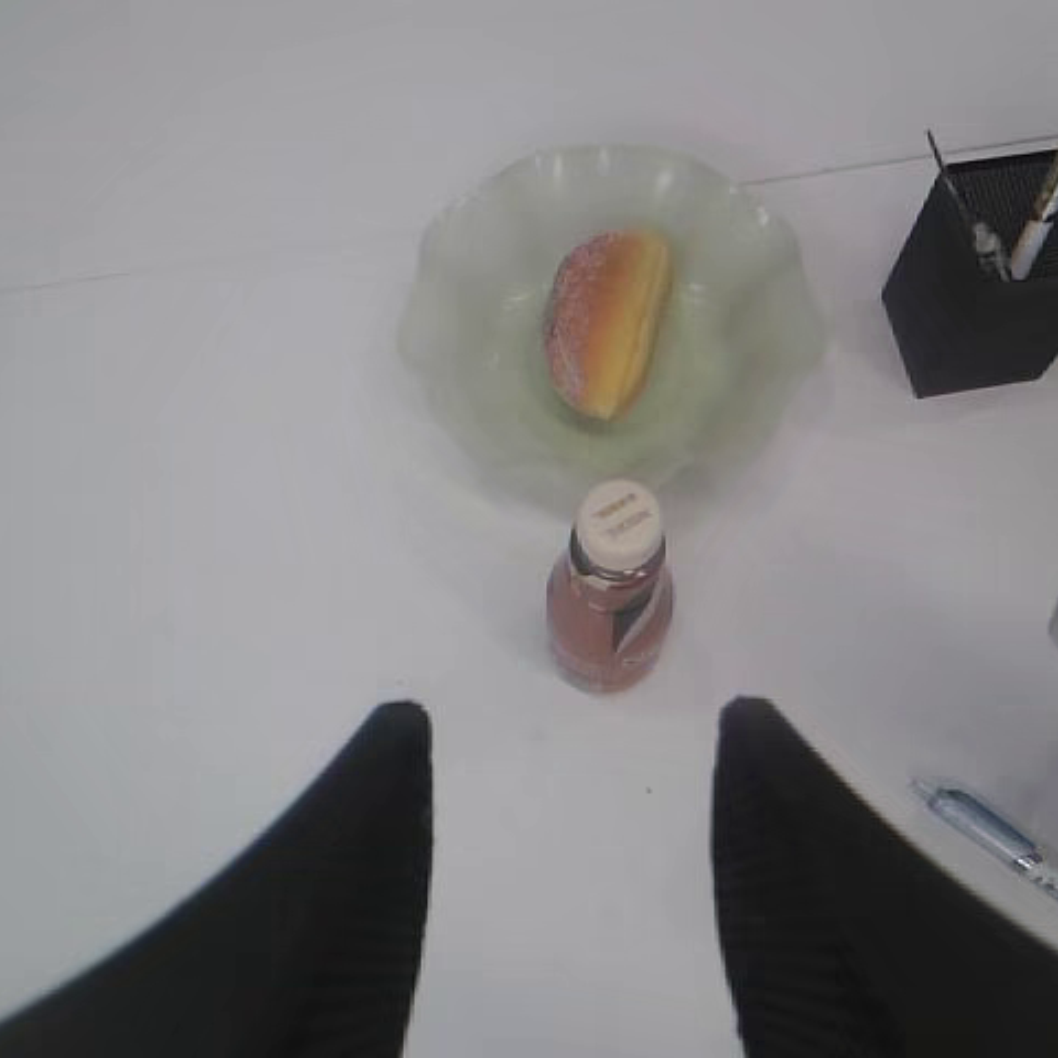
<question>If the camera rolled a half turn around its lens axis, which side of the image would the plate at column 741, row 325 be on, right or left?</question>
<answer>left</answer>
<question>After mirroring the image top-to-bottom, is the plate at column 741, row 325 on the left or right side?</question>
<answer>right</answer>
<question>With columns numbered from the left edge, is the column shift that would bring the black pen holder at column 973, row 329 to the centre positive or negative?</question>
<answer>negative</answer>
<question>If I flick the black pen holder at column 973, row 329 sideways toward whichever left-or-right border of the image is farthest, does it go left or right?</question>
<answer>left</answer>
